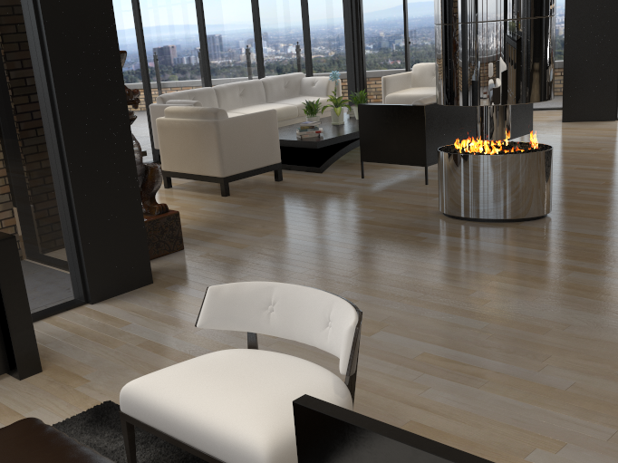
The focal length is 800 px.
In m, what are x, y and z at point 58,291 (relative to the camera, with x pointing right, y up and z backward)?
(-1.58, -0.38, -5.00)

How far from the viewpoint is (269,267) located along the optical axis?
555cm

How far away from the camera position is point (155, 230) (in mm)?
5946

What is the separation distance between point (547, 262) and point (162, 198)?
4179mm

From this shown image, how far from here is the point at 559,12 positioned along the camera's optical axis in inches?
457

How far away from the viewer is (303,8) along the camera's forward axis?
467 inches

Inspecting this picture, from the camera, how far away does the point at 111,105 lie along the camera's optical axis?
5.01 m

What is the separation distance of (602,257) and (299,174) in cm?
412

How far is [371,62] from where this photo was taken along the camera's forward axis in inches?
503

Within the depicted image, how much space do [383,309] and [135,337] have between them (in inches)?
56.2

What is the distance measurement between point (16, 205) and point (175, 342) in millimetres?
1321

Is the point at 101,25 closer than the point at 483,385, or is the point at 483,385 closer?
the point at 483,385

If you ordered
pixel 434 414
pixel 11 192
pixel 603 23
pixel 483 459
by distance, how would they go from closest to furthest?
pixel 483 459, pixel 434 414, pixel 11 192, pixel 603 23

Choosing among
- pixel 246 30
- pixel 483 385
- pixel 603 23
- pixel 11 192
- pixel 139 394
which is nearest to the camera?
pixel 139 394

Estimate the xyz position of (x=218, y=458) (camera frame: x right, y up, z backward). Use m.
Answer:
(-0.29, -0.73, -2.54)

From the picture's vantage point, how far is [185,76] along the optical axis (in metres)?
10.4

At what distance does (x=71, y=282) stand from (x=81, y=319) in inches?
13.3

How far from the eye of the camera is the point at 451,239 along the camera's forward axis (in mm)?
5877

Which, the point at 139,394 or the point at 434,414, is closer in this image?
the point at 139,394

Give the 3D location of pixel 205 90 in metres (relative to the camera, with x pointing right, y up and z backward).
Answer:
(-1.32, 1.79, -10.28)

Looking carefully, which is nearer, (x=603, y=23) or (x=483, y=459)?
(x=483, y=459)

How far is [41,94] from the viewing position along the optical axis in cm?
477

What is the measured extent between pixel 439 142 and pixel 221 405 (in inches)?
219
